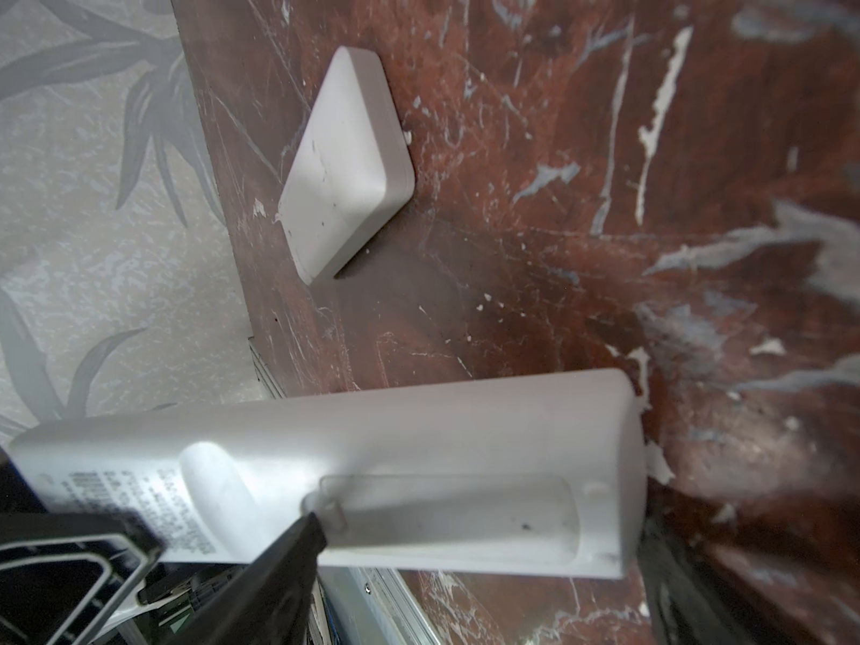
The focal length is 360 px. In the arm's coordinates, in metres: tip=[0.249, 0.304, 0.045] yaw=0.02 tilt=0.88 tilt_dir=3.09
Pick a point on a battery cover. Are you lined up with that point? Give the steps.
Battery cover: at (450, 513)
Where the gripper would land if lowered vertically: (469, 533)
Error right in the picture: about 0.001 m
Error up in the picture: about 0.013 m
Picture right, in the arm's axes = (cos(yaw), sin(yaw)) = (cos(0.02), sin(0.02)) = (1.000, 0.020)
Picture up, in the arm's axes = (-sin(yaw), cos(yaw)) = (-0.020, 1.000)
Move = error right * picture right + error up * picture up = 0.001 * (1.000, 0.020) + 0.013 * (-0.020, 1.000) = (0.001, 0.013) m
New position = tip + move = (0.249, 0.304) + (0.001, 0.013) = (0.250, 0.317) m
Length of the move = sqrt(0.001^2 + 0.013^2) = 0.013 m
Lined up (within 0.02 m)? 0.013 < 0.02, so yes
